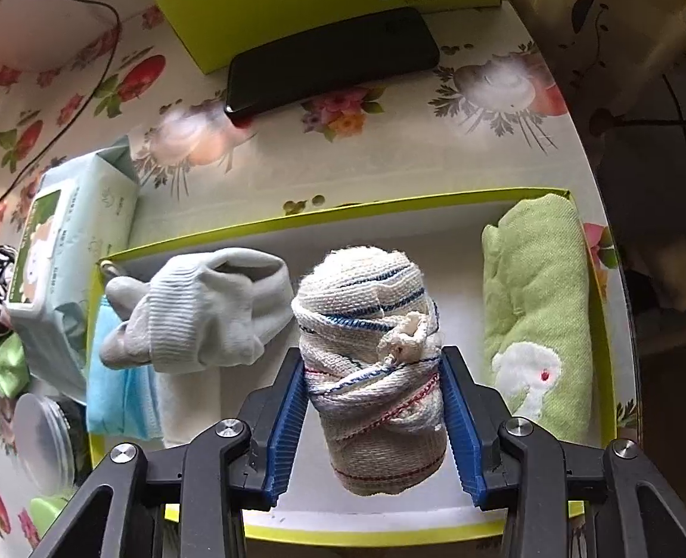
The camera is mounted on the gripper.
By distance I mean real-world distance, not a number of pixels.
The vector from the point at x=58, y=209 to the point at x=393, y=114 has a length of 236 millimetres.
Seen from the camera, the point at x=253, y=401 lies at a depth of 93 millimetres.
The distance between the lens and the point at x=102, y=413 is 172 millimetres.
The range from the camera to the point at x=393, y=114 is 220 millimetres.
